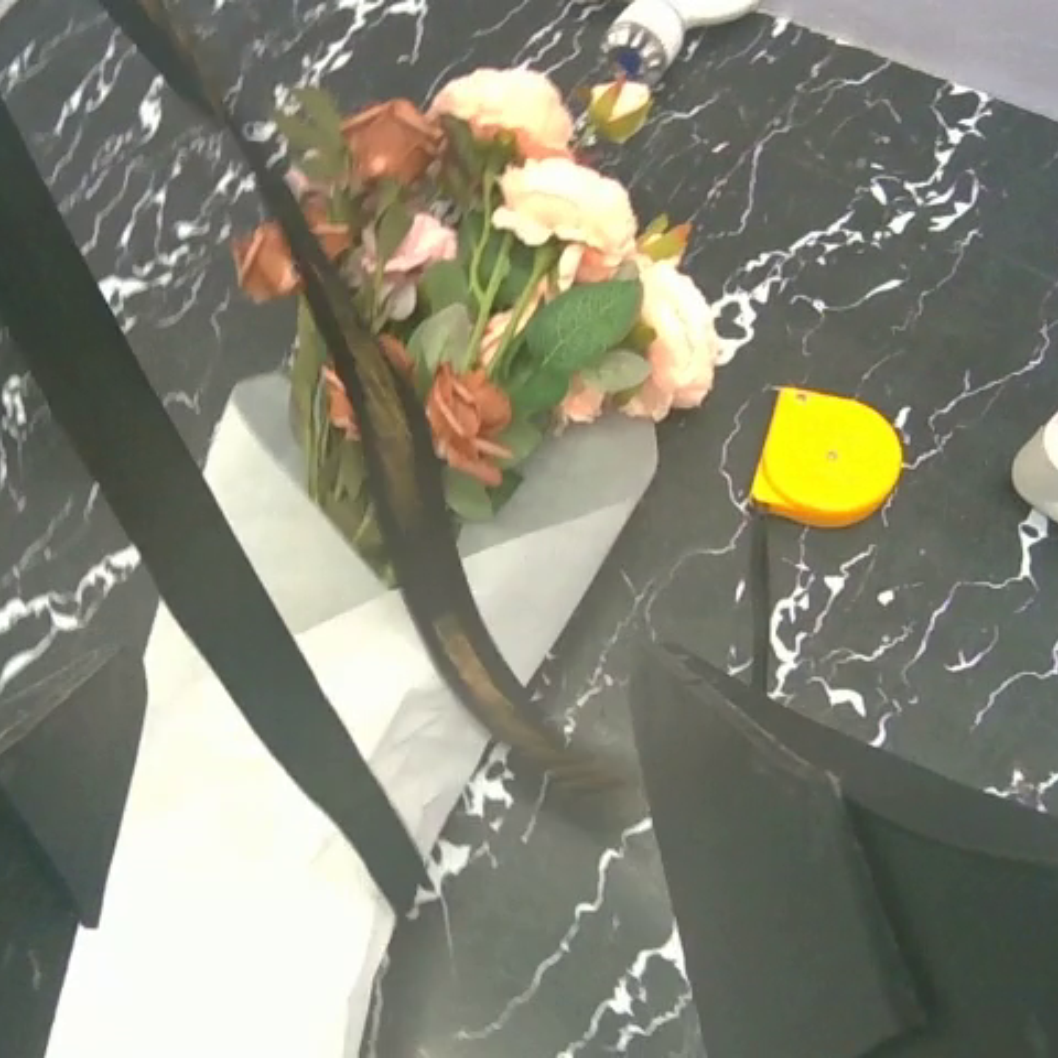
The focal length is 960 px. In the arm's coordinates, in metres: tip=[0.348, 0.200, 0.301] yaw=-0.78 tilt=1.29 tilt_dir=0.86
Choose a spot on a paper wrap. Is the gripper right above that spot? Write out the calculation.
Paper wrap: pixel (223, 964)
Spot straight below the gripper: (535, 845)
Offset right in the picture ≈ -0.128 m
Offset up in the picture ≈ -0.045 m
Picture right, in the arm's axes = (cos(yaw), sin(yaw)) = (cos(-0.78), sin(-0.78)) = (0.711, -0.703)
Picture up, in the arm's axes = (-sin(yaw), cos(yaw)) = (0.703, 0.711)
Move = offset right * picture right + offset up * picture up = -0.128 * (0.711, -0.703) + (-0.045) * (0.703, 0.711) = (-0.123, 0.058) m
Target = tip + move = (0.348, 0.200) + (-0.123, 0.058) = (0.225, 0.258) m
Length of the move = sqrt((-0.123)^2 + 0.058^2) = 0.136 m
Lined up (within 0.02 m)? 0.136 >= 0.02, so no
